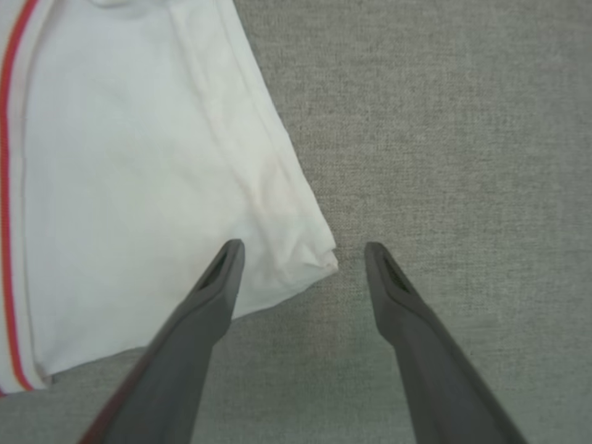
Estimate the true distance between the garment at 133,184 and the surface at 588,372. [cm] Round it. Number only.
20
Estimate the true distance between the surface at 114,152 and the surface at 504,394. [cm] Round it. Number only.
18
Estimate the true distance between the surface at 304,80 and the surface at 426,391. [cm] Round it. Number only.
10
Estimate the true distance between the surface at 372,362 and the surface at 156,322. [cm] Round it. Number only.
8
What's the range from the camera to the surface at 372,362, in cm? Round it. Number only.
12
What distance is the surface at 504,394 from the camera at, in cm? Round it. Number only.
13
